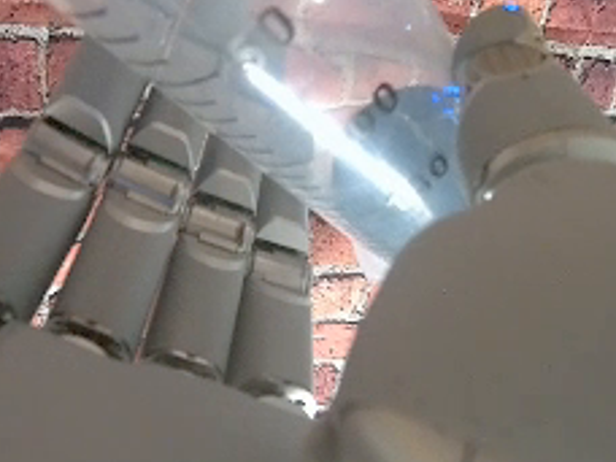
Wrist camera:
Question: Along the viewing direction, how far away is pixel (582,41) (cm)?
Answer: 78

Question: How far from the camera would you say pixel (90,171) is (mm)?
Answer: 110

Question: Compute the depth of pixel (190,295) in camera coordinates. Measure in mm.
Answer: 112

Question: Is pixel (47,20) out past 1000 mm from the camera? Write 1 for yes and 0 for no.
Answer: 0

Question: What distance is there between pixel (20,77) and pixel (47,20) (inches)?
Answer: 2

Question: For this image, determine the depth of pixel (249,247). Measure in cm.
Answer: 13

